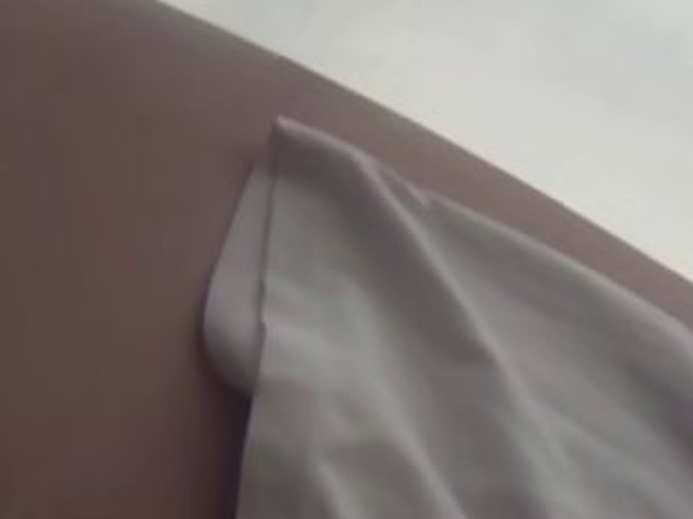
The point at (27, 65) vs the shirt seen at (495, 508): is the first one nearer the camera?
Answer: Nope
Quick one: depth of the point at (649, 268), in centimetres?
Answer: Roughly 48.4 centimetres
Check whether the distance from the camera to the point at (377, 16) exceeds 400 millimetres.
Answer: Yep
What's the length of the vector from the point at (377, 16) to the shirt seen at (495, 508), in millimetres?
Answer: Roughly 371 millimetres
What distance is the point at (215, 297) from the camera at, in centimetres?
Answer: Roughly 34.5 centimetres
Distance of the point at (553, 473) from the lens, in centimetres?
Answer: Roughly 34.5 centimetres
